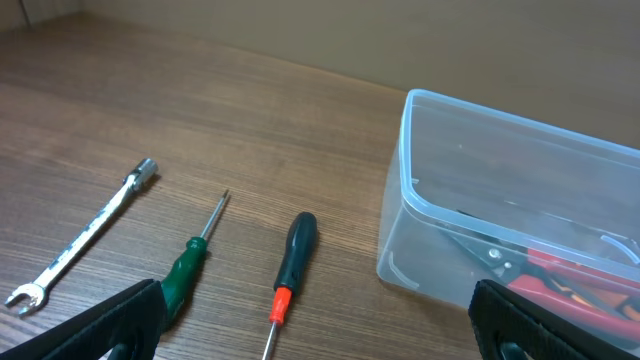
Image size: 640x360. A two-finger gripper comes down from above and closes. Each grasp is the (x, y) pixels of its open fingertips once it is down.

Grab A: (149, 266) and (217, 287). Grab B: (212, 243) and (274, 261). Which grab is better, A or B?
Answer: A

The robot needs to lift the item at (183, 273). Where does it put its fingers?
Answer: [[158, 269], [210, 279]]

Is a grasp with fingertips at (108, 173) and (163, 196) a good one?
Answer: Yes

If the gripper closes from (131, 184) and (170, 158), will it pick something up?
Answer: No

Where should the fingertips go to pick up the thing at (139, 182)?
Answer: [[116, 180], [153, 190]]

